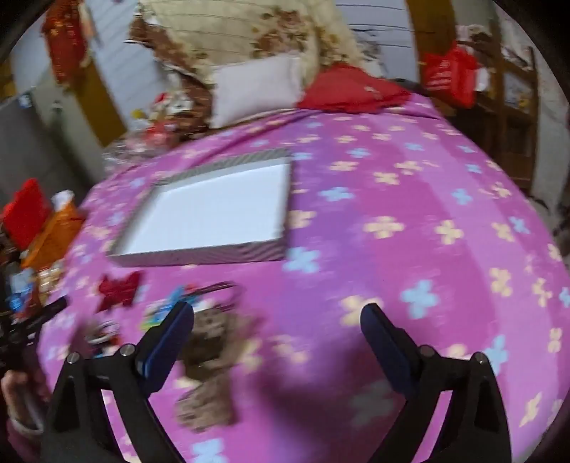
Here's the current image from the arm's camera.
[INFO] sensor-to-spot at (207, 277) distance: 262 mm
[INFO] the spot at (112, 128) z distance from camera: 1004 mm
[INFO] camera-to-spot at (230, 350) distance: 179 mm
